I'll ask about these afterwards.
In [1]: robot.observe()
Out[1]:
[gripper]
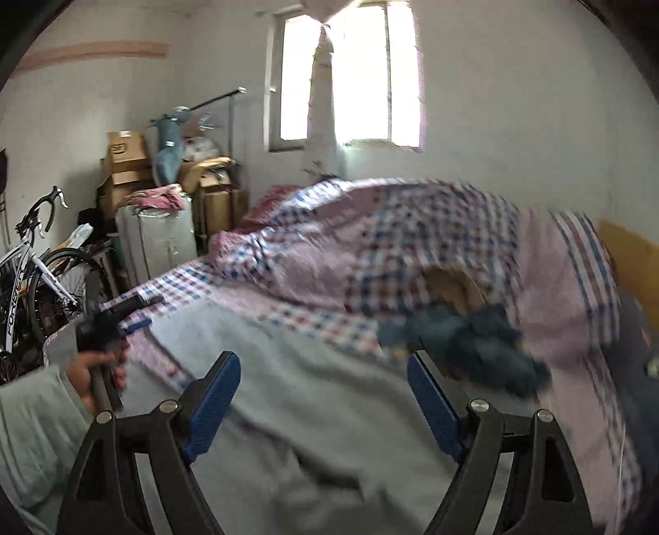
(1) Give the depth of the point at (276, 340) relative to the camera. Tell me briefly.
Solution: Somewhere near 0.552m.
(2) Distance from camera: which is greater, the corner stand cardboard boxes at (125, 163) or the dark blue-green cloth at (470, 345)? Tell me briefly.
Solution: The corner stand cardboard boxes is the more distant one.
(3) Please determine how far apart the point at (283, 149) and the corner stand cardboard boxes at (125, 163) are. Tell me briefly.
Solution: It's about 1.038m.
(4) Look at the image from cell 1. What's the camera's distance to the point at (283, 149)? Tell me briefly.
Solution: Approximately 1.404m.
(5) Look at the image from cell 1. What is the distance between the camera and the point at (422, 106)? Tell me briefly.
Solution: The point at (422, 106) sits about 0.967m away.
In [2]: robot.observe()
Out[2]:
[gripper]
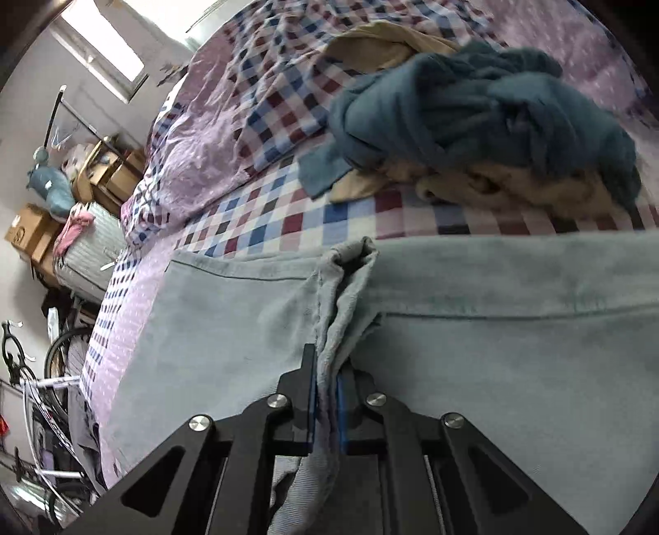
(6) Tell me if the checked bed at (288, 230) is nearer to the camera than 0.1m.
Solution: No.
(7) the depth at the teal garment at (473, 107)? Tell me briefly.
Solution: It's about 0.113m away.
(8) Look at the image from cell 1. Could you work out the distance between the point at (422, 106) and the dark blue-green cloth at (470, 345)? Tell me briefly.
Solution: 1.171m or so.
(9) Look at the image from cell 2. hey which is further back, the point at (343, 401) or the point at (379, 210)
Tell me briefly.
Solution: The point at (379, 210), by depth.
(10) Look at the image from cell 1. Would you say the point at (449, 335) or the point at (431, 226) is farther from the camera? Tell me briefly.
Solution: It's the point at (431, 226).
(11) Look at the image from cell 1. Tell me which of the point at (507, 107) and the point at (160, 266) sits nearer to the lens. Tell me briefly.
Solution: the point at (507, 107)
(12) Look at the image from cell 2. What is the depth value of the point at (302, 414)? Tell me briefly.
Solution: 0.073m from the camera.
